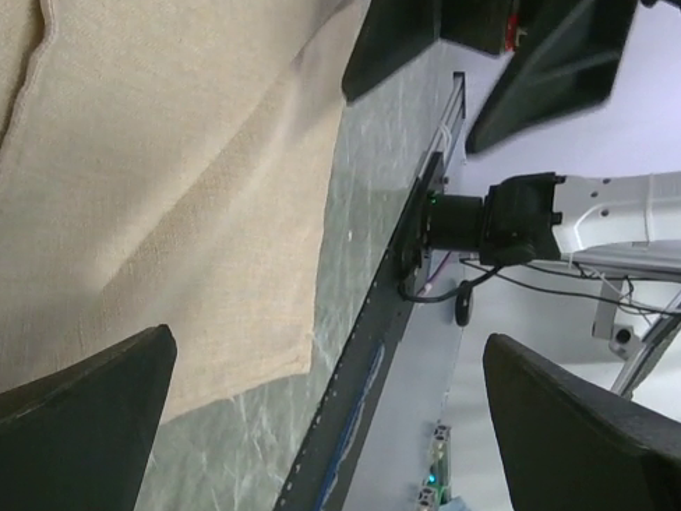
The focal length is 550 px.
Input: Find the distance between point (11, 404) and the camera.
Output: Somewhere near 0.090 m.
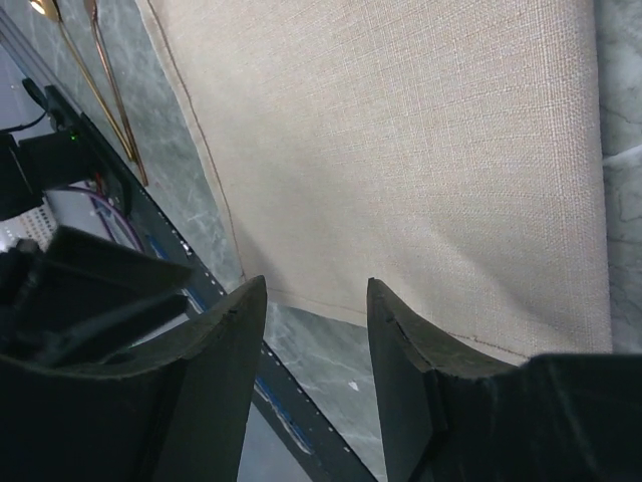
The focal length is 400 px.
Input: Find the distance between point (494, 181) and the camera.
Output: Somewhere near 0.150 m.
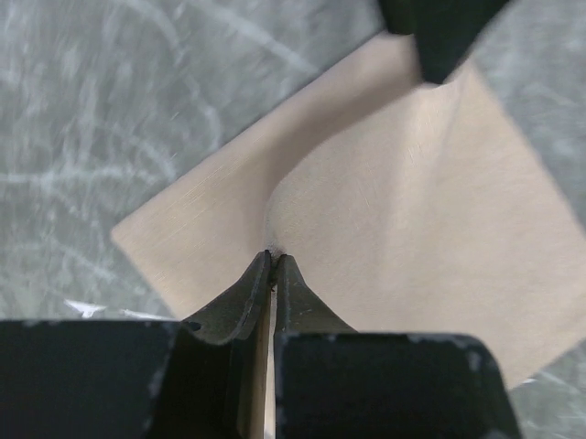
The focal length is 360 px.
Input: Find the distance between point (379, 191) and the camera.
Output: Somewhere near 0.228 m.
